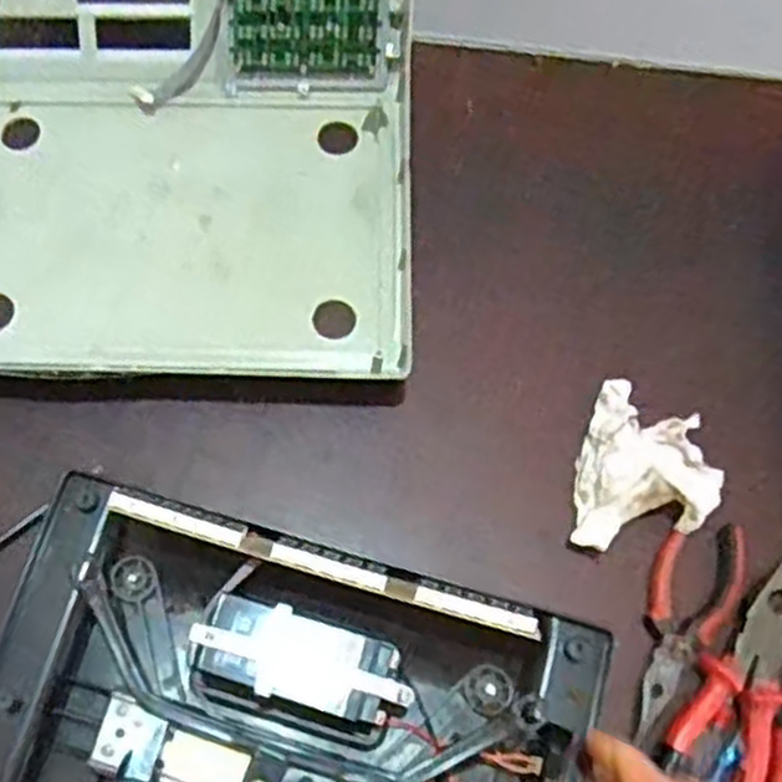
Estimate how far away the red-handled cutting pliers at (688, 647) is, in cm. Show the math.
Edges: (675, 527), (647, 751)
True span across the line of sight ≈ 13.6 cm
Span in the image = √((675 − 647)² + (751 − 527)²) = 226 px
Focal length ≈ 910 px
Depth = focal length × true span / span in the image = 910 × 13.6 / 226 = 54.8 cm
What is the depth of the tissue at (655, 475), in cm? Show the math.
Edges: (604, 381), (604, 552)
True span across the line of sight ≈ 10.9 cm
Span in the image = 552 − 381 = 171 px
Depth = focal length × true span / span in the image = 910 × 10.9 / 171 = 58.0 cm
